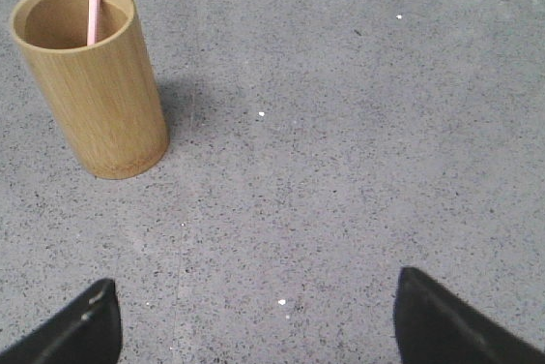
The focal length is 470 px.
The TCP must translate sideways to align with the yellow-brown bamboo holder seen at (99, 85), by 0.11 metres to the left.
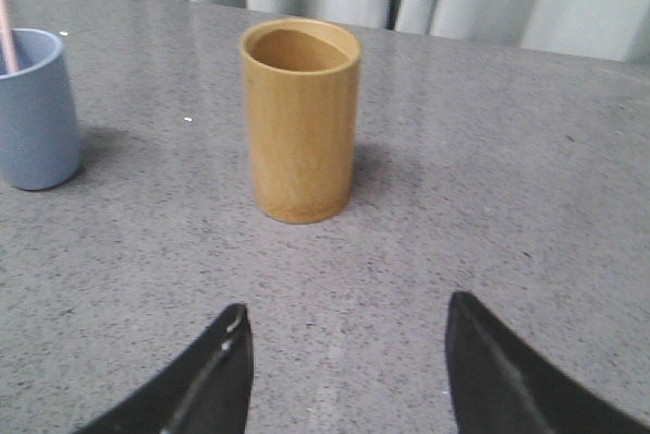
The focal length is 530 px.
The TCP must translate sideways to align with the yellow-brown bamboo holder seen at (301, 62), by 0.04 metres to the left.
